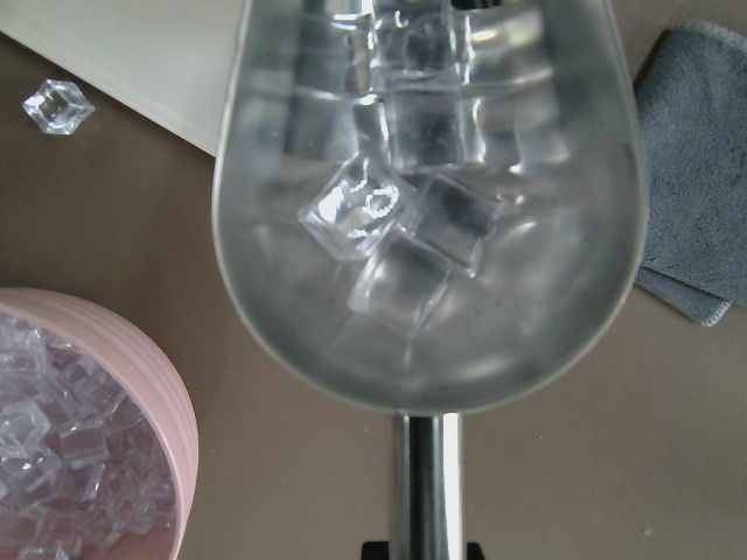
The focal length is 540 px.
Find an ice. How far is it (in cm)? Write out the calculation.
Pixel: (58, 107)
Endpoints: (38, 127), (78, 87)
Size in pixels = √((78 - 38)² + (127 - 87)²) = 57 px
True size ≈ 3.3 cm
Depth = focal length × true size / size in pixels = 540 × 3.3 / 57 = 31.3 cm
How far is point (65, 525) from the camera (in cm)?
33.1
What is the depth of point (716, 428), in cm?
33.3
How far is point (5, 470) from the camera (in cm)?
32.3
